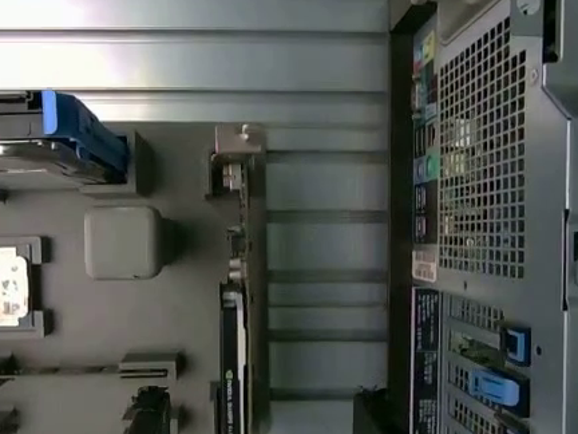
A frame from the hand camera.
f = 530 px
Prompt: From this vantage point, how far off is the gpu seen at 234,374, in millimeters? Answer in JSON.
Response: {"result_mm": 268}

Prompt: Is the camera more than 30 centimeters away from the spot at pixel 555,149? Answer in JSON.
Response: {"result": false}

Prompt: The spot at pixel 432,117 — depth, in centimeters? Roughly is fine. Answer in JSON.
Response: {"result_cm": 32}

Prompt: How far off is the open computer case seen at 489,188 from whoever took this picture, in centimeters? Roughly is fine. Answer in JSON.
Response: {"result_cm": 25}

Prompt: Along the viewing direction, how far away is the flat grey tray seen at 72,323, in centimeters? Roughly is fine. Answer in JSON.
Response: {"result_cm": 33}

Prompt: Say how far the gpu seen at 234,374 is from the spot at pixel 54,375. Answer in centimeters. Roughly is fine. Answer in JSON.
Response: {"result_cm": 12}

